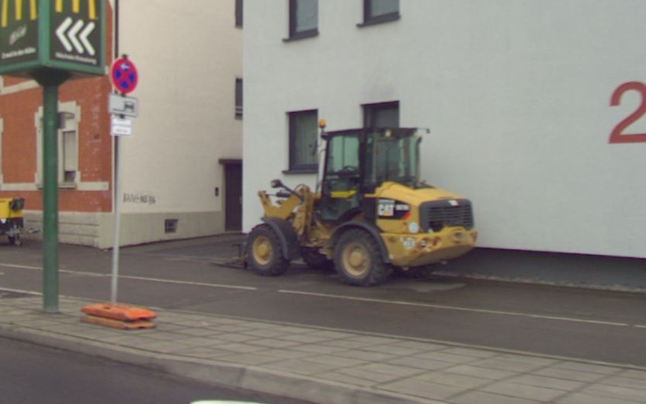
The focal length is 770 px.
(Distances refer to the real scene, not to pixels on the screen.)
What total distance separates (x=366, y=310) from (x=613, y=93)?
5.33 meters

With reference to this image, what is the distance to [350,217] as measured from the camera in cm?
1347

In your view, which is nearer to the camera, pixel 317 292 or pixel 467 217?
pixel 317 292

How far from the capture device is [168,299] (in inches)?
445

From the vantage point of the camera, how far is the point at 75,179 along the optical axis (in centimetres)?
2168

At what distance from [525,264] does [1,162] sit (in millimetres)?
17882

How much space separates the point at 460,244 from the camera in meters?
12.8

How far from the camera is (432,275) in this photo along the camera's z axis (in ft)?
46.4

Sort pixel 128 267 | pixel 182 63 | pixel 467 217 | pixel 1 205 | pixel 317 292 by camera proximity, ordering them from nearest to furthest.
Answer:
pixel 317 292 < pixel 467 217 < pixel 128 267 < pixel 1 205 < pixel 182 63

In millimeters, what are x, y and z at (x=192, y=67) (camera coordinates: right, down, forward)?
(-4012, -4011, 23450)

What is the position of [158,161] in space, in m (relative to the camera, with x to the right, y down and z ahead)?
(-4.84, -1.17, 22.41)

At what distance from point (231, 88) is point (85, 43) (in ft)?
52.1

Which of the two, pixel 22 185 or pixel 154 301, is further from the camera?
pixel 22 185

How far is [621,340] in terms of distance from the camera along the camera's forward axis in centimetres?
1268

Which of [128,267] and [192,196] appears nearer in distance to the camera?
[128,267]

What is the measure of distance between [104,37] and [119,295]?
13.7ft

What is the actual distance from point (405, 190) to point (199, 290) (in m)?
3.62

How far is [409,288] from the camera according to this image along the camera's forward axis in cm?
1254

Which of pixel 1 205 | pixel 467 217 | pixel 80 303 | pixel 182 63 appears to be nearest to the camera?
pixel 80 303

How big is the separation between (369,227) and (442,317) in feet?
12.0

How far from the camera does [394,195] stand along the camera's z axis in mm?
12671

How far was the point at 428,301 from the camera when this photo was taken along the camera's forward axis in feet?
37.2

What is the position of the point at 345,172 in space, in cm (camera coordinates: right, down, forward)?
(34, -49, 1330)
